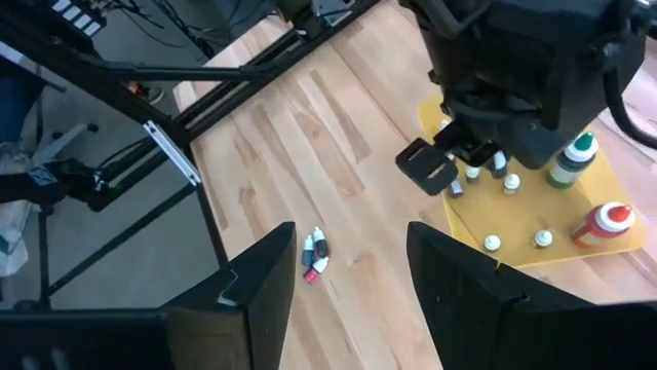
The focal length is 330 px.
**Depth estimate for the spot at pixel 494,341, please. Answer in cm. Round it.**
Looks like 7cm.

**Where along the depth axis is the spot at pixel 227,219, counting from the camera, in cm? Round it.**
The depth is 63cm.

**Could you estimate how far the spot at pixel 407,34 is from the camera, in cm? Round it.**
Estimated at 62cm.

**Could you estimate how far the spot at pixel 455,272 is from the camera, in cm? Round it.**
I'd estimate 8cm.

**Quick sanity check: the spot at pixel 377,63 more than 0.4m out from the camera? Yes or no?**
yes

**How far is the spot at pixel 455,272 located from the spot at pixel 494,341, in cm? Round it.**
The distance is about 2cm.

